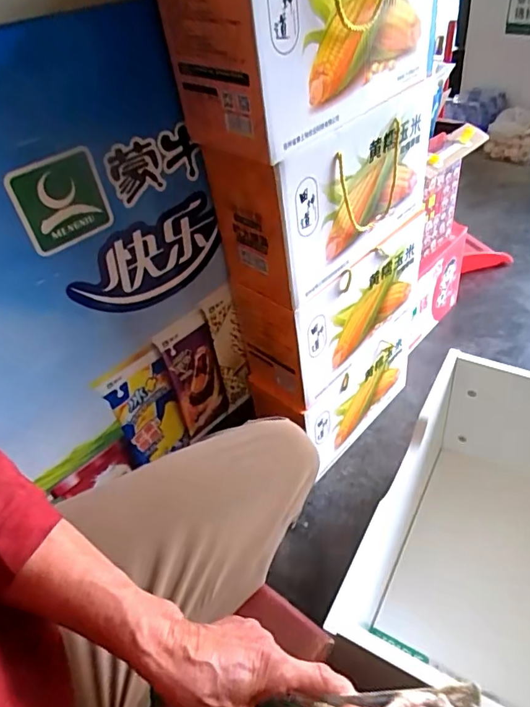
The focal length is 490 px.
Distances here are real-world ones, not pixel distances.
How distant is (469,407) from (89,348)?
2.035 ft

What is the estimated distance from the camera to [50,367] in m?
0.61

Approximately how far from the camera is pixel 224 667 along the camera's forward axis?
339mm

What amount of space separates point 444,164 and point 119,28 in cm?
58.5

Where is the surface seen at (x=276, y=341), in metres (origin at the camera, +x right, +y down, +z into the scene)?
(0.018, -0.020, 0.759)

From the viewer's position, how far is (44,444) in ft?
2.15

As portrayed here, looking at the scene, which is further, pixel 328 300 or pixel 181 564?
pixel 328 300

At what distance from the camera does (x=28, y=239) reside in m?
0.53

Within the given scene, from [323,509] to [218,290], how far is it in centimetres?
46.3

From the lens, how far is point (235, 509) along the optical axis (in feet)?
1.56

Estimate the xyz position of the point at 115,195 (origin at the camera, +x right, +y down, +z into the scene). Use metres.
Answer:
(-0.174, -0.186, 0.575)

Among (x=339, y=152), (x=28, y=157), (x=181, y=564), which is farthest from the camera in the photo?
(x=339, y=152)

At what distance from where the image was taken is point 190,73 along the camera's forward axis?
0.52 metres

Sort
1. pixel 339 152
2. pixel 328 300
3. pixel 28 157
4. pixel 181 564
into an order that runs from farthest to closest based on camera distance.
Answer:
pixel 328 300 → pixel 339 152 → pixel 28 157 → pixel 181 564

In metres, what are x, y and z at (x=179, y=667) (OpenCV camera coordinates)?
(-0.054, 0.199, 0.334)

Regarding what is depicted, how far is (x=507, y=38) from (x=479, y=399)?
4.622 ft

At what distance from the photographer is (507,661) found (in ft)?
2.81

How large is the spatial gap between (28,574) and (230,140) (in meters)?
0.45

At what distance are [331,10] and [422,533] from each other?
2.934ft

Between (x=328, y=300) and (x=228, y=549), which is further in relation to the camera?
(x=328, y=300)

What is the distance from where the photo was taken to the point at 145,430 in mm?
778

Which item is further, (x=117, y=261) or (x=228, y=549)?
(x=117, y=261)

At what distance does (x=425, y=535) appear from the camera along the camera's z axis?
38.35 inches
